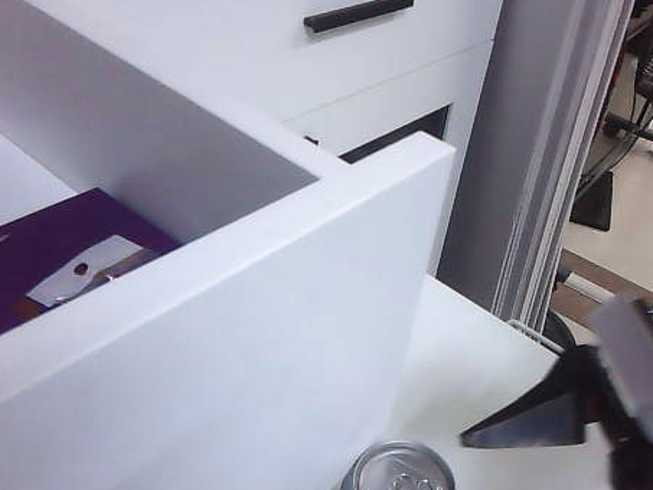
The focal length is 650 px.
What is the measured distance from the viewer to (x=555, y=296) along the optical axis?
6.286ft

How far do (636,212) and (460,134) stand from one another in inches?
66.37

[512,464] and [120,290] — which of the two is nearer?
[120,290]

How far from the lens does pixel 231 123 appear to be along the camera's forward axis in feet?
0.950

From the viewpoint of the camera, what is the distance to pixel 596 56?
83.4 cm

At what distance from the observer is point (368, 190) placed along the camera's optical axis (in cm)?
22.0

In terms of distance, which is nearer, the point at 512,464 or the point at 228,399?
the point at 228,399

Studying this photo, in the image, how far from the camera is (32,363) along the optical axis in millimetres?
151

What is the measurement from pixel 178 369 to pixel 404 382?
382 millimetres

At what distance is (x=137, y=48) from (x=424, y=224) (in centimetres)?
17.6

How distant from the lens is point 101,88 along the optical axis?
1.146 ft

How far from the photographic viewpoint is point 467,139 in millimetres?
979

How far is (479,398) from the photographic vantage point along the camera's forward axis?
1.751 ft

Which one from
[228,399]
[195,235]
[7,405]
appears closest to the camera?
[7,405]

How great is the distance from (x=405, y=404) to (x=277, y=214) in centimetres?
35.7

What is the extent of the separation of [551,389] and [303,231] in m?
0.231

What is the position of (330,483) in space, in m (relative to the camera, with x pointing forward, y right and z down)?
(0.337, 0.002, 0.123)

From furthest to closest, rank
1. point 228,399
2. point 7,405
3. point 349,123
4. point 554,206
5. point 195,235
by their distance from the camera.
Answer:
point 554,206
point 349,123
point 195,235
point 228,399
point 7,405

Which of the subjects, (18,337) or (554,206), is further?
(554,206)

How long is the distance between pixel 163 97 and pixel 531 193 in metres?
0.788

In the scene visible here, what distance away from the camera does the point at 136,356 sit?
6.60 inches

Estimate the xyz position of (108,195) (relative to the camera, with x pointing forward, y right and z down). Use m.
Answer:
(0.381, -0.121, -0.028)

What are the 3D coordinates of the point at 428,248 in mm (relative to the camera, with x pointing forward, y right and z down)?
(279, 44, 2)
